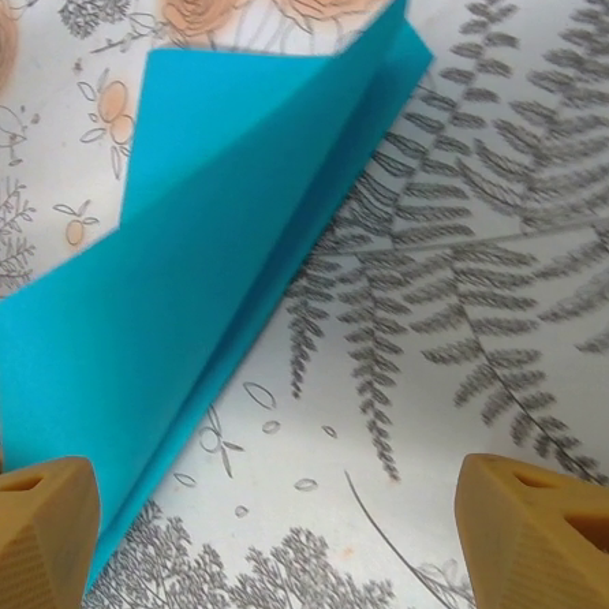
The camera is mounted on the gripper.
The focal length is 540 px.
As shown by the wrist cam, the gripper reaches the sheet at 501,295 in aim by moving up.
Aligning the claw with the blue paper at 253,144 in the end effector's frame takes 0 cm to the left and 5 cm up.
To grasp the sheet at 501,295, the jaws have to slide right.
